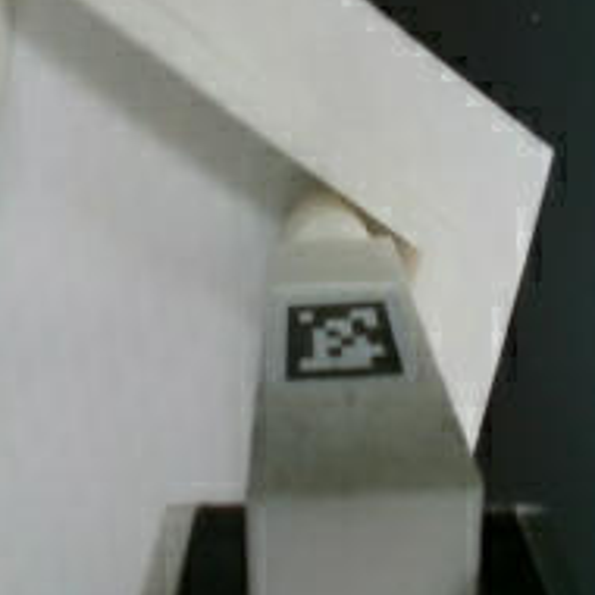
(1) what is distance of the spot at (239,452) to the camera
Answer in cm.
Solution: Approx. 16.3cm
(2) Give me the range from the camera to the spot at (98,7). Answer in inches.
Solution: Approx. 4.6in
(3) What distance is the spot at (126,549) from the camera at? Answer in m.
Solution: Approx. 0.168m
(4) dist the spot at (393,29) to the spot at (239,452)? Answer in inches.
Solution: Approx. 3.5in
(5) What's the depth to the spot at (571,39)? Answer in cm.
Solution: Approx. 14.9cm
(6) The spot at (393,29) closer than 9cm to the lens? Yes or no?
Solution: No
